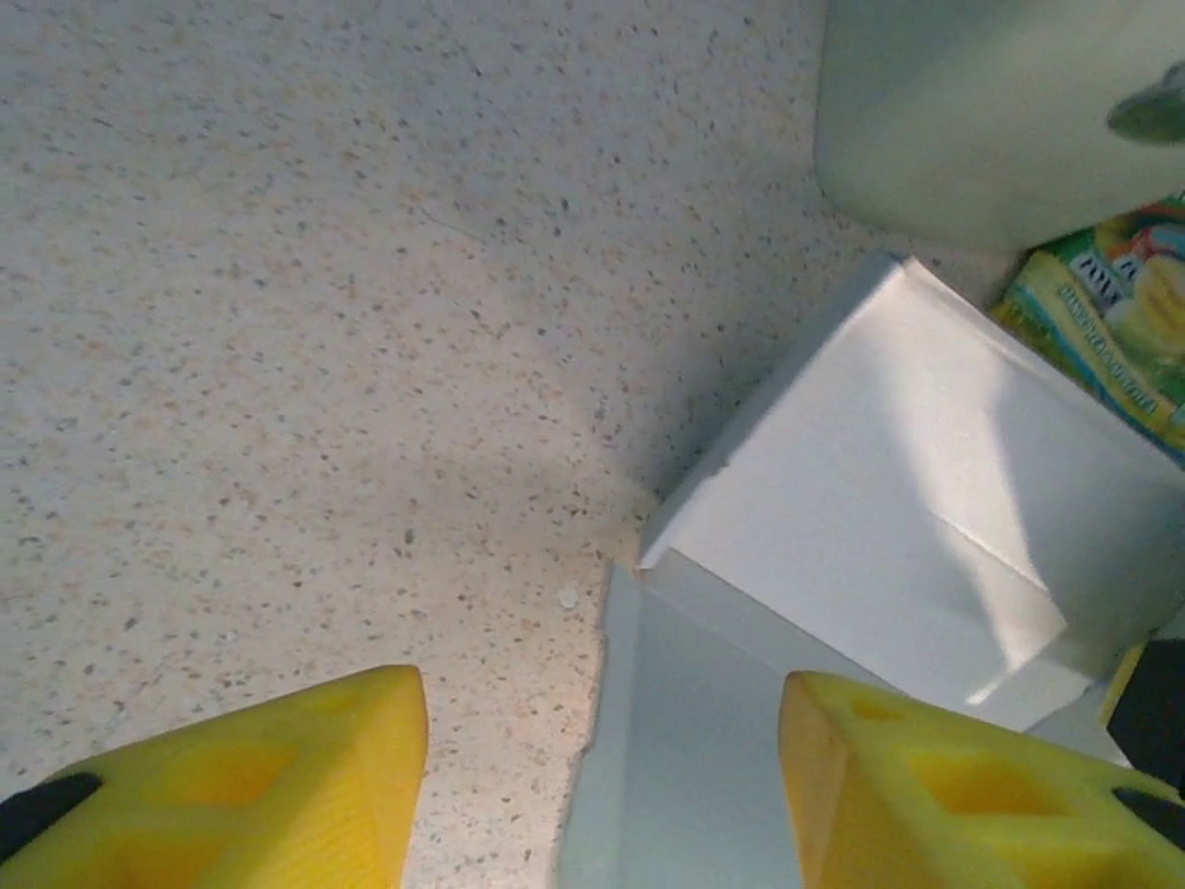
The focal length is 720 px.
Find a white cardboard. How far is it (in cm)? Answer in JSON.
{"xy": [919, 495], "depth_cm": 25.9}
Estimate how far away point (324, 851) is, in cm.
6.3
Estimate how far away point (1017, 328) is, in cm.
31.3
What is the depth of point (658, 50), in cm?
29.9
